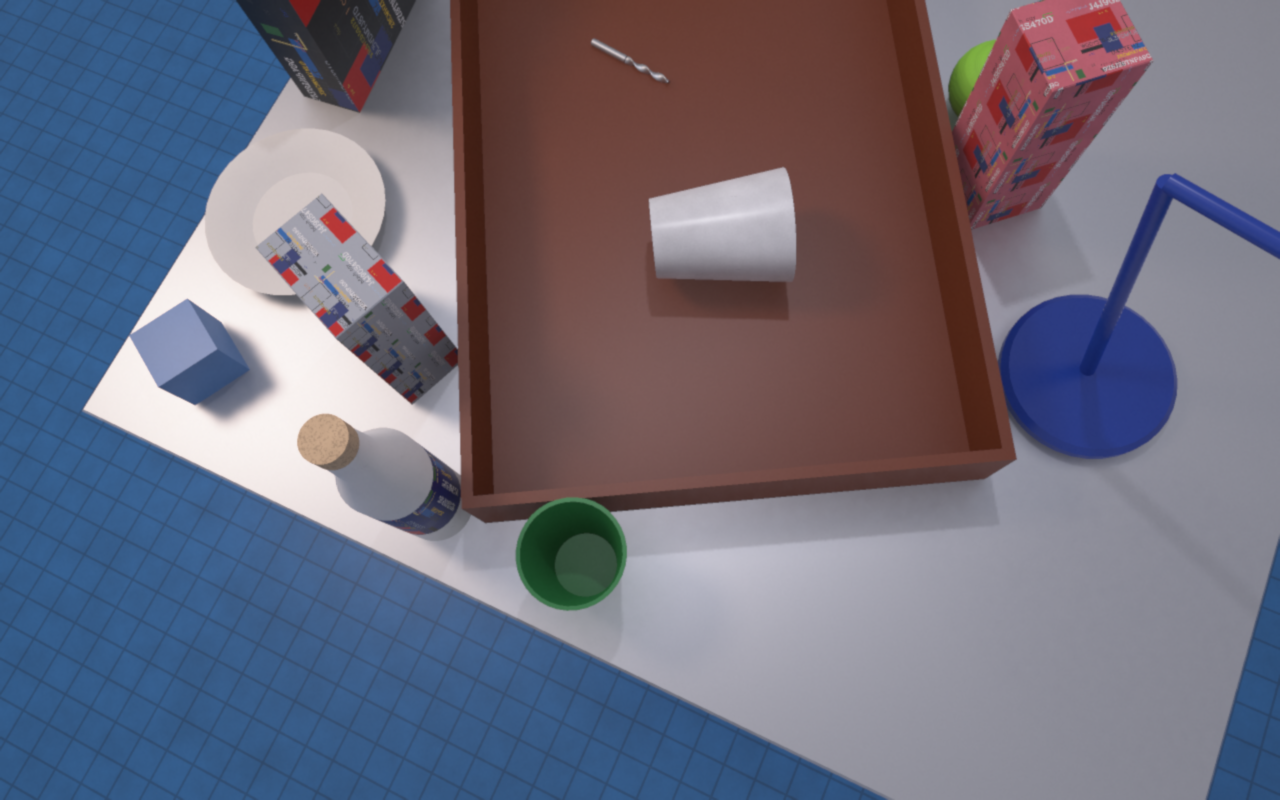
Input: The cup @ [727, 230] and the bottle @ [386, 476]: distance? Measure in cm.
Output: 31.5 cm
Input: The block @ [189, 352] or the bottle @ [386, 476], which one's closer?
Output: The bottle
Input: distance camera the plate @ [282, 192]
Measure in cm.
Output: 81.7 cm
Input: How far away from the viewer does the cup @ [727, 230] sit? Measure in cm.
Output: 69.0 cm
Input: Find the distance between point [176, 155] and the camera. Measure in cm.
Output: 179.3 cm
